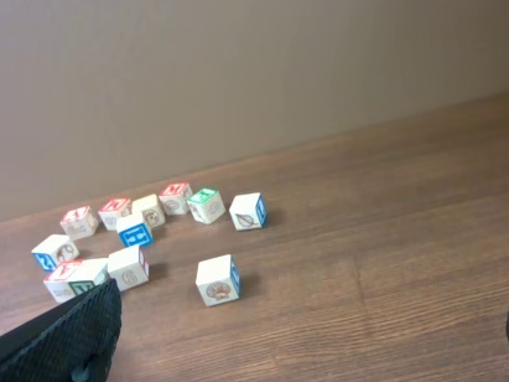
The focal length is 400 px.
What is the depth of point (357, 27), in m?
0.574
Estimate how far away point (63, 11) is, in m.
0.511
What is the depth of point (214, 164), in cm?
63.2
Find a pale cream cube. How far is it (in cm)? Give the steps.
Location: (126, 269)
Edges: (121, 251), (134, 285)
Span in the image = √((134 − 121)² + (285 − 251)²) = 36 px
Actual span ≈ 3.7 cm
Distance = focal length × actual span ÷ span in the image = 400 × 3.7 ÷ 36 = 41.1 cm
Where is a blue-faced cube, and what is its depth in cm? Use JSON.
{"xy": [55, 251], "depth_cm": 45.4}
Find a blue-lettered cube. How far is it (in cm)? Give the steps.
Location: (248, 207)
Edges: (231, 214), (265, 209)
Span in the image = √((265 − 231)² + (214 − 209)²) = 34 px
Actual span ≈ 3.8 cm
Distance = focal length × actual span ÷ span in the image = 400 × 3.8 ÷ 34 = 44.7 cm
